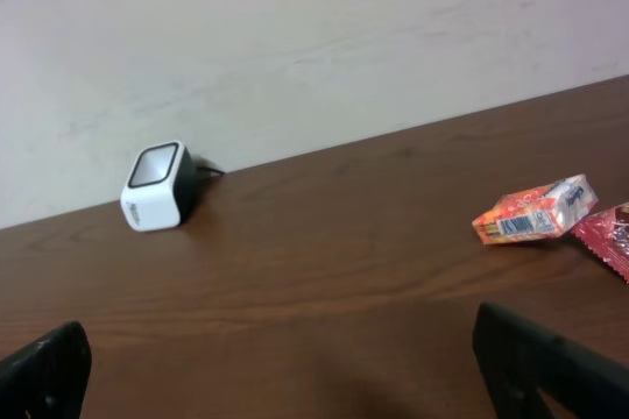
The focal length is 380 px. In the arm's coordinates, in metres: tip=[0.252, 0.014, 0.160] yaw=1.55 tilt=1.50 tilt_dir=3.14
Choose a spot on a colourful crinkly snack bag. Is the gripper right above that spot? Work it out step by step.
Colourful crinkly snack bag: at (537, 213)
Going straight down, the gripper lands: below the picture
Offset right in the picture ~ 0.173 m
Offset up in the picture ~ 0.181 m
Picture right, in the arm's axes = (cos(yaw), sin(yaw)) = (cos(1.55), sin(1.55)) = (0.021, 1.000)
Picture up, in the arm's axes = (-sin(yaw), cos(yaw)) = (-1.000, 0.021)
Move = offset right * picture right + offset up * picture up = 0.173 * (0.021, 1.000) + 0.181 * (-1.000, 0.021) = (-0.177, 0.177) m
Goal = tip + move = (0.252, 0.014) + (-0.177, 0.177) = (0.075, 0.191) m
Distance to move = sqrt((-0.177)**2 + 0.177**2) = 0.250 m
Lined up (within 0.02 m)? 0.250 >= 0.02, so no
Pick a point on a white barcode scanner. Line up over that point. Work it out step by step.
White barcode scanner: at (160, 192)
Going straight down, the gripper lands: below the picture
Offset right in the picture ~ -0.184 m
Offset up in the picture ~ 0.380 m
Picture right, in the arm's axes = (cos(yaw), sin(yaw)) = (cos(1.55), sin(1.55)) = (0.021, 1.000)
Picture up, in the arm's axes = (-sin(yaw), cos(yaw)) = (-1.000, 0.021)
Move = offset right * picture right + offset up * picture up = -0.184 * (0.021, 1.000) + 0.380 * (-1.000, 0.021) = (-0.384, -0.176) m
Goal = tip + move = (0.252, 0.014) + (-0.384, -0.176) = (-0.132, -0.162) m
Distance to move = sqrt((-0.384)**2 + (-0.176)**2) = 0.422 m
Lined up before moving (within 0.02 m)? 0.422 >= 0.02, so no
